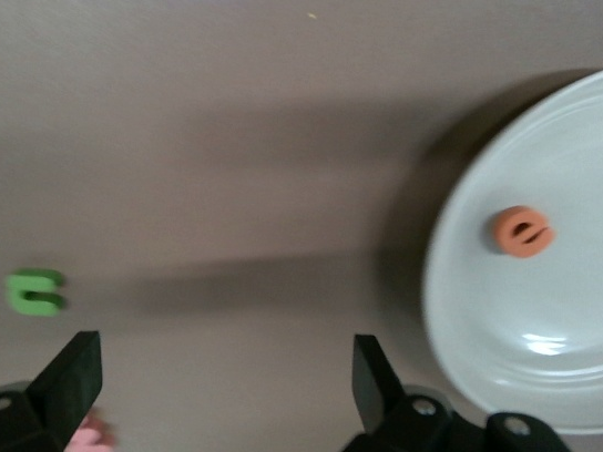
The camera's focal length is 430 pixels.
Q: does the beige plate near (478, 331) fall within 20 centimeters of gripper tips
(1) Yes
(2) No
A: (1) Yes
Q: What is the distance that the fingertips are from the green letter near (38, 291)?
(1) 1.6 centimeters
(2) 3.2 centimeters
(3) 12.7 centimeters
(4) 6.4 centimeters
A: (3) 12.7 centimeters
